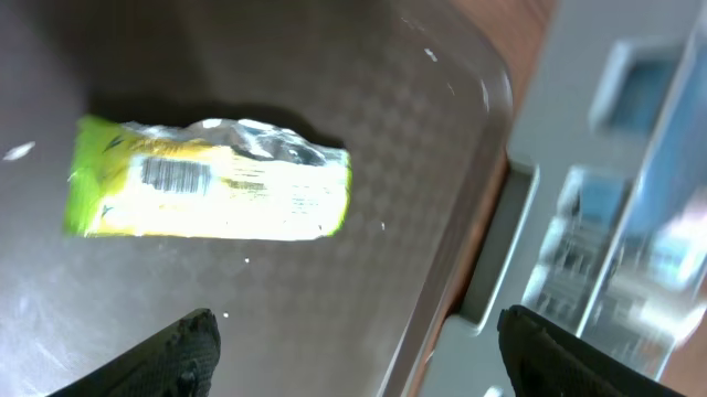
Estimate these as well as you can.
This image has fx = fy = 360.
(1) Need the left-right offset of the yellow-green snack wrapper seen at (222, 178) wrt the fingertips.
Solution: left 57 millimeters
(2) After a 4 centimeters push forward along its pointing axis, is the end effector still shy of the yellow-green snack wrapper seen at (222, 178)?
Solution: yes
